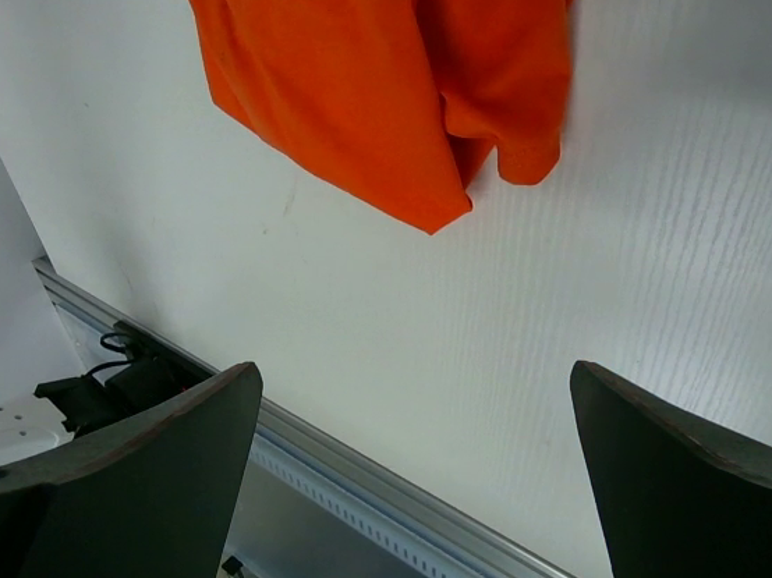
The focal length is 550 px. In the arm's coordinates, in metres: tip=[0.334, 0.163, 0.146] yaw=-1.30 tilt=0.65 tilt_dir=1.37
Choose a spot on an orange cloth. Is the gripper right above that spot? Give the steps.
Orange cloth: at (383, 78)
Where the gripper would land: (587, 207)
Error right in the image ≈ -0.086 m
Error up in the image ≈ 0.051 m
Image right, in the arm's axes = (cos(yaw), sin(yaw)) = (cos(-1.30), sin(-1.30)) = (0.267, -0.964)
Image up, in the arm's axes = (-sin(yaw), cos(yaw)) = (0.964, 0.267)
Move = error right × image right + error up × image up = -0.086 × (0.267, -0.964) + 0.051 × (0.964, 0.267) = (0.026, 0.097) m
New position = tip + move = (0.334, 0.163) + (0.026, 0.097) = (0.360, 0.260) m
Distance to move = √(0.026² + 0.097²) = 0.100 m
Lined up (within 0.02 m)? 0.100 ≥ 0.02, so no
